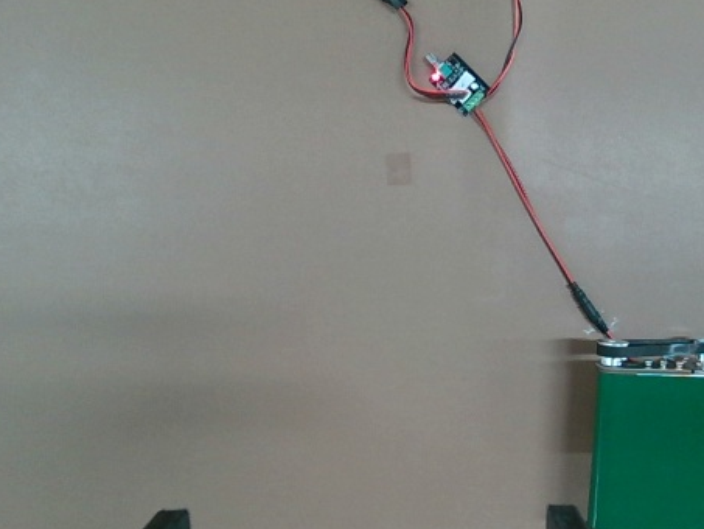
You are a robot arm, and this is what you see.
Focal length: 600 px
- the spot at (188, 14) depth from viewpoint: 0.580 m
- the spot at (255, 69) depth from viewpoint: 0.579 m
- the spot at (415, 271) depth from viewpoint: 0.583 m
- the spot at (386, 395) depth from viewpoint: 0.593 m
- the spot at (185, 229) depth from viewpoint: 0.594 m
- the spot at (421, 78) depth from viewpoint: 0.568 m
